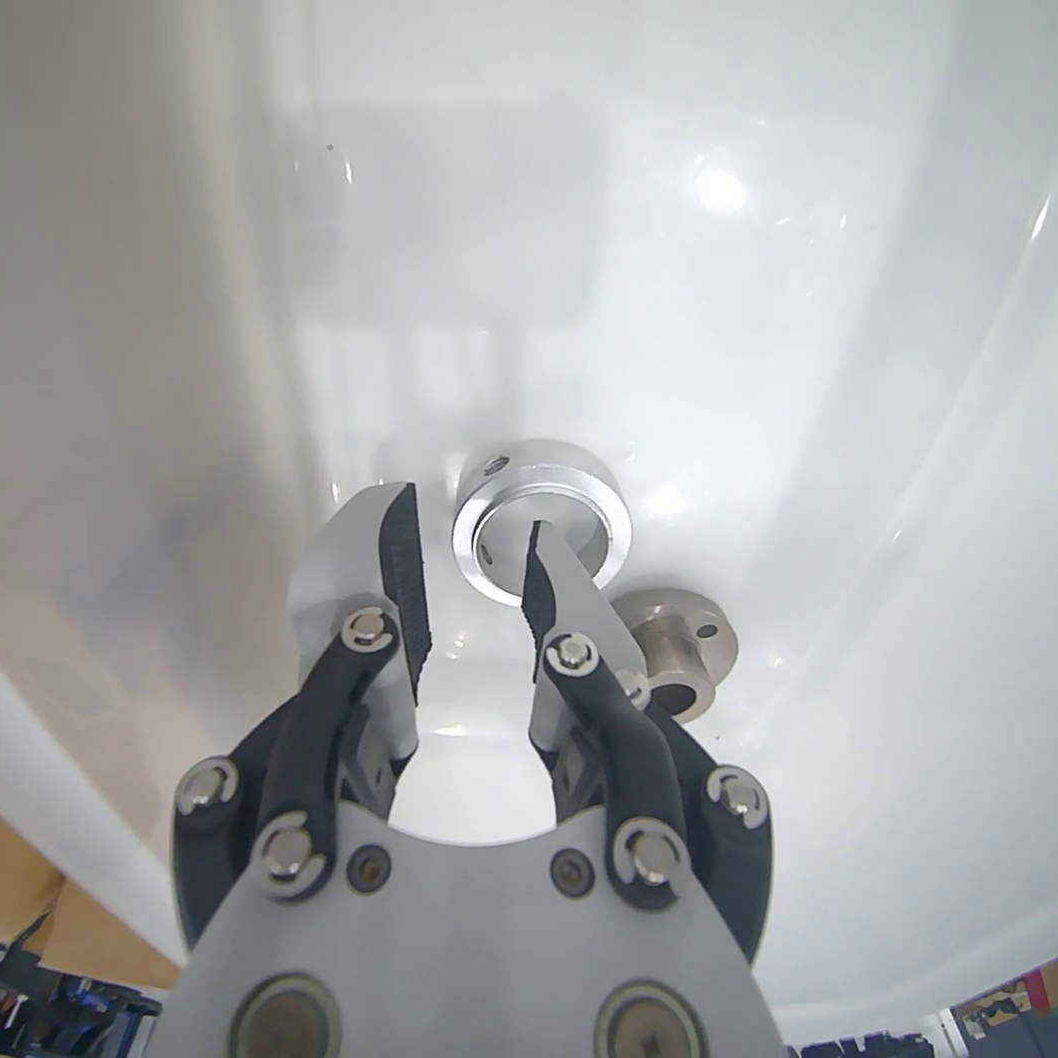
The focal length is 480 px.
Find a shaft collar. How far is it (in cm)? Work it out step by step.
Pixel: (546, 467)
Edges: (450, 541), (622, 498)
Size in the image = sqrt((622 - 450)^2 + (541 - 498)^2) = 177 px
Real size ≈ 4.9 cm
Depth = focal length * real size / size in the image = 480 * 4.9 / 177 = 13.3 cm
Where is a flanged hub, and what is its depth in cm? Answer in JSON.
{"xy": [689, 641], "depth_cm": 15.3}
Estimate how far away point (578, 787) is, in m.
0.077
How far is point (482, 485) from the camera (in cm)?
13.0
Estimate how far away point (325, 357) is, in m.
0.119
